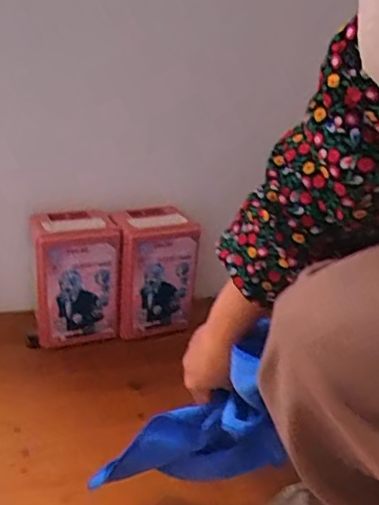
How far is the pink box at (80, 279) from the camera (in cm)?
93.2
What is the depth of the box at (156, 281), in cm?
96.7
